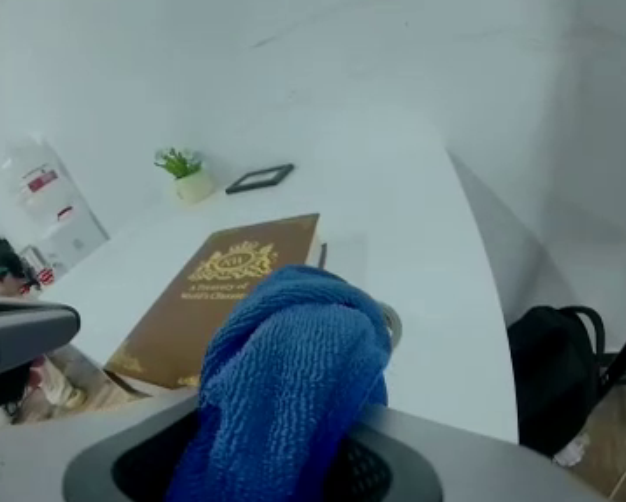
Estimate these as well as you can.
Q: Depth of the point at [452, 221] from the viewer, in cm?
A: Somewhere near 30.3 cm.
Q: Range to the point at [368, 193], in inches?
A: Looks like 16.6 in.
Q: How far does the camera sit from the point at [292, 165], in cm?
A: 65.6 cm from the camera.
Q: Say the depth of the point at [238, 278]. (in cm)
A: About 22.7 cm.
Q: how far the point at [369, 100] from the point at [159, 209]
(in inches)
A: About 26.8 in, straight-line.
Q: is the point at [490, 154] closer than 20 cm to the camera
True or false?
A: false
